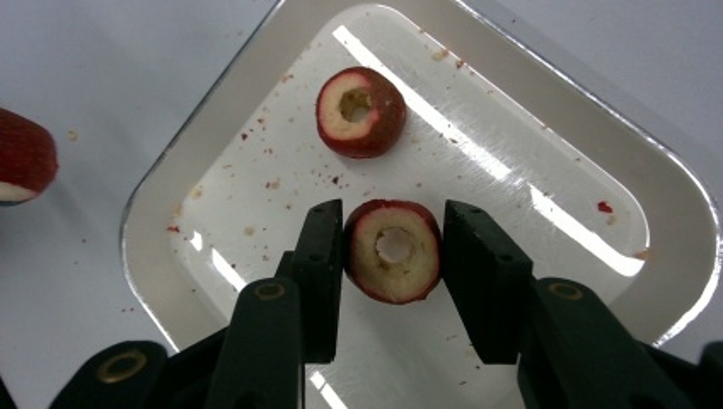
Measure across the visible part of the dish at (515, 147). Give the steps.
Physical span ~ 16.8 cm
Edges: (148, 174), (687, 169)
Span in pixels = sqrt((687 - 148)**2 + (174 - 169)**2) = 539 px
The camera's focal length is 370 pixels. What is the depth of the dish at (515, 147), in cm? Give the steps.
Distance from the camera = focal length * physical span / span in pixels = 370 * 16.8 / 539 = 11.5 cm
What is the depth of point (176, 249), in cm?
15.4
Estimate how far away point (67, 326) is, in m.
0.174
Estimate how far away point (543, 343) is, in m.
0.060
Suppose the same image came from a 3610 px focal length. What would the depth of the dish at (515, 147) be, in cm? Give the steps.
Distance from the camera = focal length * physical span / span in pixels = 3610 * 16.8 / 539 = 112.5 cm
